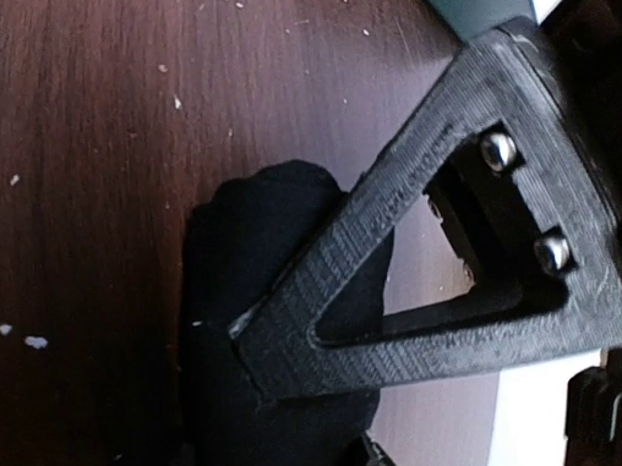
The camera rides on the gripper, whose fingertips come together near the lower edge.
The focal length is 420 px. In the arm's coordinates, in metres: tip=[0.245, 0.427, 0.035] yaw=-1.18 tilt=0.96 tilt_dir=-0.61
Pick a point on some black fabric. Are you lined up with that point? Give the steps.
Black fabric: at (272, 464)
Spot straight below the gripper: (276, 463)
Offset right in the picture: about -0.012 m
Offset up in the picture: about 0.008 m
Picture right, in the arm's axes = (cos(yaw), sin(yaw)) = (cos(-1.18), sin(-1.18)) = (0.381, -0.925)
Picture up, in the arm's axes = (-sin(yaw), cos(yaw)) = (0.925, 0.381)
Move = offset right * picture right + offset up * picture up = -0.012 * (0.381, -0.925) + 0.008 * (0.925, 0.381) = (0.003, 0.014) m
Target = tip + move = (0.245, 0.427) + (0.003, 0.014) = (0.248, 0.441) m
Distance to move = sqrt(0.003^2 + 0.014^2) = 0.014 m
Lined up (within 0.02 m)? 0.014 < 0.02, so yes
